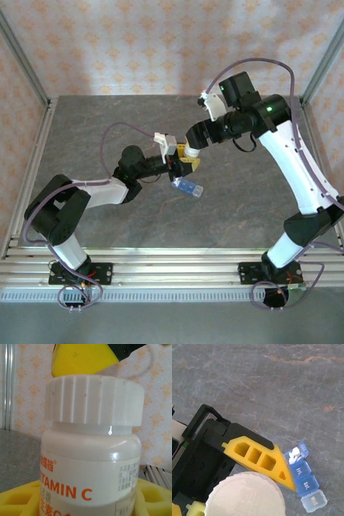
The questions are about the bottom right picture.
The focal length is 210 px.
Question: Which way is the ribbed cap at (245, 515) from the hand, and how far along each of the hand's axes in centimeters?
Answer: 0.9 centimeters to the left / 0.7 centimeters down / 0.6 centimeters forward

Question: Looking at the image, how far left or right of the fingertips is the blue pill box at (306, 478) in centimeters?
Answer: 7.6 centimeters to the right

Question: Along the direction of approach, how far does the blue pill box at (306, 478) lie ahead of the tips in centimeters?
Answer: 23.2 centimeters

